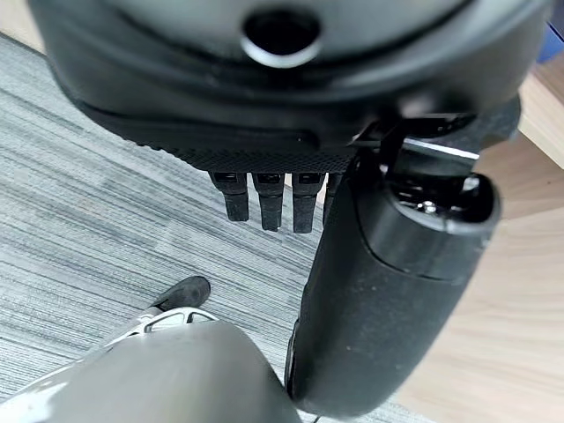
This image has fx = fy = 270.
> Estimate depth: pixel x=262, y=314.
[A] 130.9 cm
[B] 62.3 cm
B
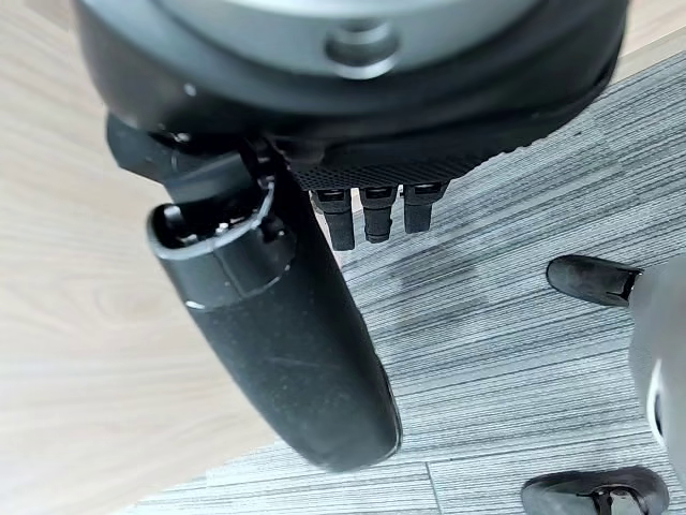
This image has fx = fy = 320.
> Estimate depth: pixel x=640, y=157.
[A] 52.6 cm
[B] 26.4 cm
A
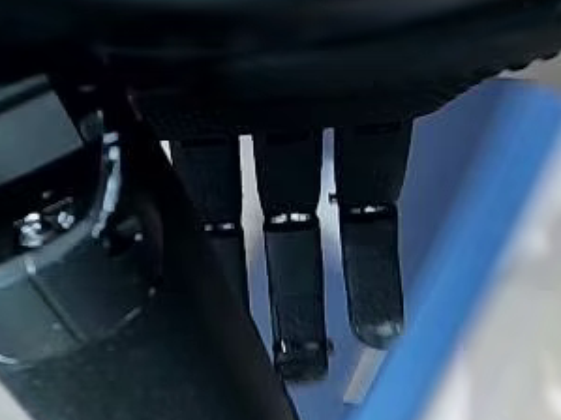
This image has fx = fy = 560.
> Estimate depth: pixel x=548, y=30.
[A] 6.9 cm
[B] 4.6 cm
A
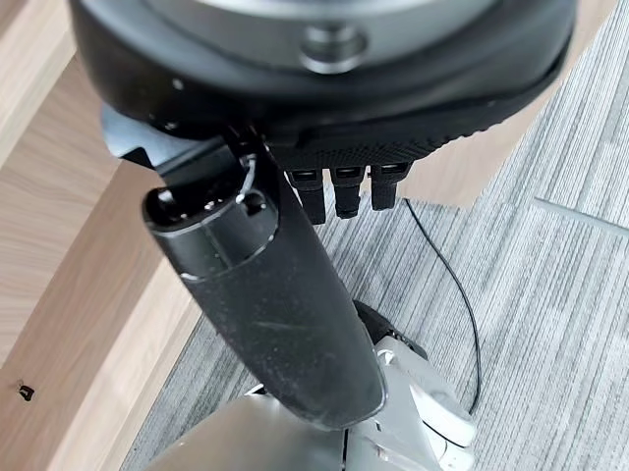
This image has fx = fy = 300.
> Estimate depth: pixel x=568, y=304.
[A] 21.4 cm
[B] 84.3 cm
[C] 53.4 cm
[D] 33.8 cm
C
